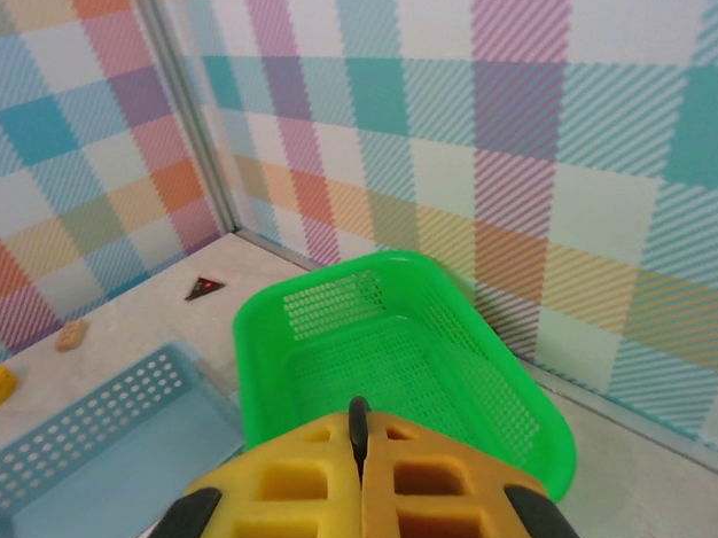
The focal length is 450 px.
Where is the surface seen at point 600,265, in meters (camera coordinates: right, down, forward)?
(0.236, -0.003, 0.441)

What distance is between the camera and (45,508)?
488 mm

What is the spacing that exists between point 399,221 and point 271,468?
0.562m

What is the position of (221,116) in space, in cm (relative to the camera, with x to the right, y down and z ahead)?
(-24.9, -27.7, 81.2)

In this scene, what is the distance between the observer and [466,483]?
0.065m

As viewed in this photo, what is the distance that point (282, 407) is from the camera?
1.763 feet

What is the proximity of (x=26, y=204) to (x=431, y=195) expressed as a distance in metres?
0.652

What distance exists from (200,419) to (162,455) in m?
0.058

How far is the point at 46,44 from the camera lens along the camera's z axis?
0.676m

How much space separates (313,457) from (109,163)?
2.851ft

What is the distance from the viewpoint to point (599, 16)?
1.107 ft

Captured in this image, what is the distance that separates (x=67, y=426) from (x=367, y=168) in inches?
18.78

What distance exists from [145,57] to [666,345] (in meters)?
0.877

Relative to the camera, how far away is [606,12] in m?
0.332

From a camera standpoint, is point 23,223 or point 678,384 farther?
point 23,223

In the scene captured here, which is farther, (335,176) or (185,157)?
(185,157)

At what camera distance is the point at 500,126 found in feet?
1.443

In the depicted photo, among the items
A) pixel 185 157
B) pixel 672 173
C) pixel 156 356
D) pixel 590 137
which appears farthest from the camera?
pixel 185 157

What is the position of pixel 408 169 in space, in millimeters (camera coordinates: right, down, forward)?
(61, -123, 556)

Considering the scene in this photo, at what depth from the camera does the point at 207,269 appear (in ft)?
2.766

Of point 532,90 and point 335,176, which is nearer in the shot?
point 532,90

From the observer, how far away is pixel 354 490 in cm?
6.3

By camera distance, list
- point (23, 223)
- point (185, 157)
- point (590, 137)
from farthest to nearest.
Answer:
point (185, 157) > point (23, 223) > point (590, 137)
